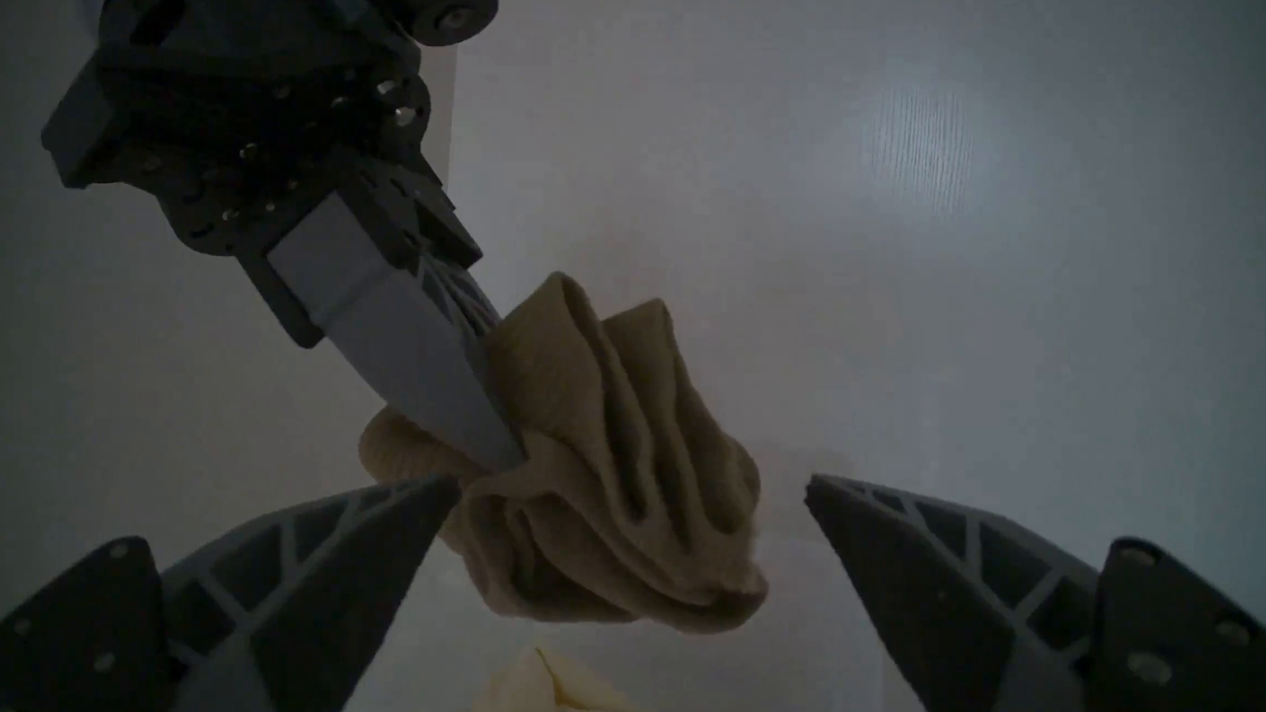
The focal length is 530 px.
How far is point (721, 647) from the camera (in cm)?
51.6
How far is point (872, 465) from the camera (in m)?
0.46
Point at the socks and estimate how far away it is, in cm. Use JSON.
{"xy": [614, 477], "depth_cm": 10.7}
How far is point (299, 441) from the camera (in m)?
0.54
